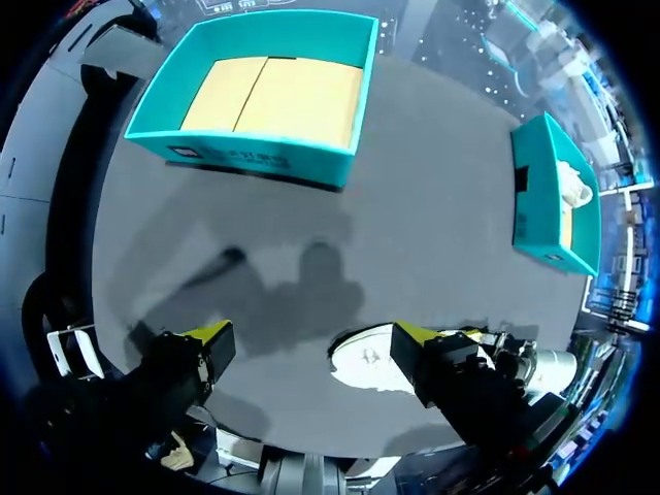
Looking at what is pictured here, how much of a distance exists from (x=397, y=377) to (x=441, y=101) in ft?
1.77

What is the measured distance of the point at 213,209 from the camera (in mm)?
350

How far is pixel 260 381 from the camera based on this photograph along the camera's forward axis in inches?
14.03

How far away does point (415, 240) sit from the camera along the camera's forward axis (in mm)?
349

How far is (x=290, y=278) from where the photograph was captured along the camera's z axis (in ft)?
1.15

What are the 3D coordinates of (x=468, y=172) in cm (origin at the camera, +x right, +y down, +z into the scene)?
(29.0, -14.7, 34.5)

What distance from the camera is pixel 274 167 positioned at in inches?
12.13

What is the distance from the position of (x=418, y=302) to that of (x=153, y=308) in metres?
0.54

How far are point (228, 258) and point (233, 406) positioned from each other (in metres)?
0.34

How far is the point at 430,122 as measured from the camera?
34.3 cm

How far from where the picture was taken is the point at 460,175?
0.34 m

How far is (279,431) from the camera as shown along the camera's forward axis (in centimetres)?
35.9

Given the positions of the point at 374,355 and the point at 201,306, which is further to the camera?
the point at 201,306

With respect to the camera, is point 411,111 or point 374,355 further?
point 411,111

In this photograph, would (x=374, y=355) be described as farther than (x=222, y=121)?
No

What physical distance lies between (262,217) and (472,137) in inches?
18.10

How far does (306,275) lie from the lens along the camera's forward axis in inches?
13.83

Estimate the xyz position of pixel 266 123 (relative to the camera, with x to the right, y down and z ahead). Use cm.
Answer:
(-10.1, -22.4, 34.1)

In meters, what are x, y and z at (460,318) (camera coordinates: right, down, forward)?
(0.271, 0.140, 0.352)

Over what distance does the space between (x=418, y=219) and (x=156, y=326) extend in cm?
57.8

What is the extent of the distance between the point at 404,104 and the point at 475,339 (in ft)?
1.53
